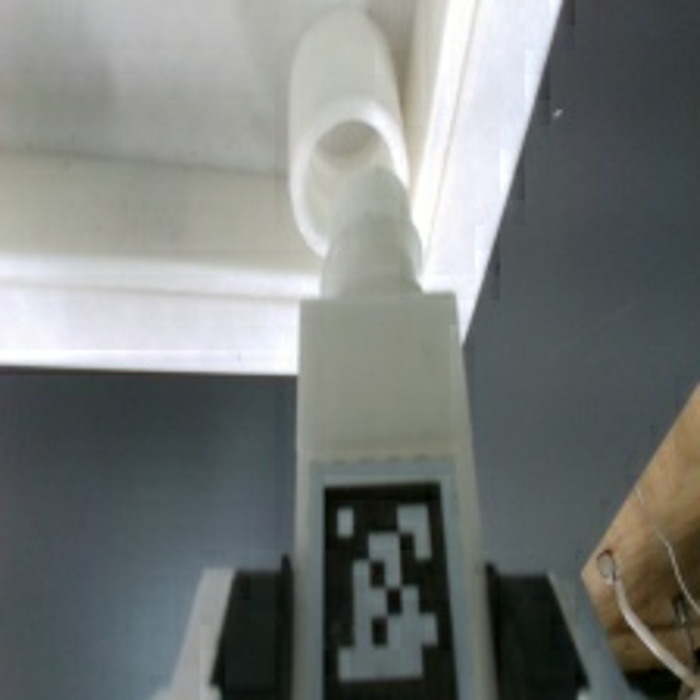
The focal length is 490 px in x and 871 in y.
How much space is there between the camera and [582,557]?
0.326 m

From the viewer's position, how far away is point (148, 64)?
0.143 metres

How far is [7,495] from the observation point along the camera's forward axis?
0.233 m

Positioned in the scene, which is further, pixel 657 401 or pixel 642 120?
pixel 657 401

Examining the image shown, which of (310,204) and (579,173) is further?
(579,173)

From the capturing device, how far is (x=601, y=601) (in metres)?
2.177

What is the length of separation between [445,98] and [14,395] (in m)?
0.187

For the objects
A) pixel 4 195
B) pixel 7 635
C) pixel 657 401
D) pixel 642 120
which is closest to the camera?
pixel 4 195

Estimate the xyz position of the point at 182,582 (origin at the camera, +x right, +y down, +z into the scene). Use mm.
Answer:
(-100, 78, 287)

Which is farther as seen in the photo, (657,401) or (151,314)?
(657,401)

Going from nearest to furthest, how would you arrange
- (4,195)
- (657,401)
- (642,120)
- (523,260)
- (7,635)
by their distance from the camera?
(4,195) → (642,120) → (523,260) → (657,401) → (7,635)

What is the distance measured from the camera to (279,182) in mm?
163

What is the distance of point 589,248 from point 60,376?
21.7cm

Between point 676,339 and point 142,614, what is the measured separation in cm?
30.2

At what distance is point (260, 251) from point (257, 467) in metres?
0.108

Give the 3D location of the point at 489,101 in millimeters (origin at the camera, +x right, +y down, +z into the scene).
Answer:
(35, -36, 129)

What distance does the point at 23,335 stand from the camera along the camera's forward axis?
0.485ft

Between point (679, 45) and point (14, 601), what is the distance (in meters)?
0.348

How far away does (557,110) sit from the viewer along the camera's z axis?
6.68 inches

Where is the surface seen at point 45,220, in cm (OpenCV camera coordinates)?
(-8.8, -2.0, 14.1)

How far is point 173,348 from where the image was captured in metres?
0.156

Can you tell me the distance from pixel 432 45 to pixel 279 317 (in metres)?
0.065

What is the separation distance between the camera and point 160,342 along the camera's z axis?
15.4cm
